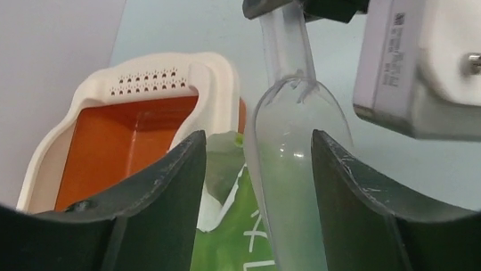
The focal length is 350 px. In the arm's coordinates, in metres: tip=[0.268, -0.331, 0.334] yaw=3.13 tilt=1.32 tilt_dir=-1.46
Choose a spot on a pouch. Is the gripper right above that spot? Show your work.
Pouch: at (228, 255)
Where the gripper would land: (373, 198)
Gap right in the picture ≈ -0.074 m
Gap up in the picture ≈ -0.054 m
Picture right, in the arm's axes = (cos(yaw), sin(yaw)) = (cos(3.13), sin(3.13)) = (-1.000, 0.012)
Picture up, in the arm's axes = (-sin(yaw), cos(yaw)) = (-0.012, -1.000)
Move = gap right × picture right + gap up × picture up = -0.074 × (-1.000, 0.012) + (-0.054) × (-0.012, -1.000) = (0.075, 0.053) m
Target = tip + move = (0.268, -0.331) + (0.075, 0.053) = (0.343, -0.278) m
Distance to move = √(0.075² + 0.053²) = 0.092 m
Lined up (within 0.02 m)? 0.092 ≥ 0.02, so no
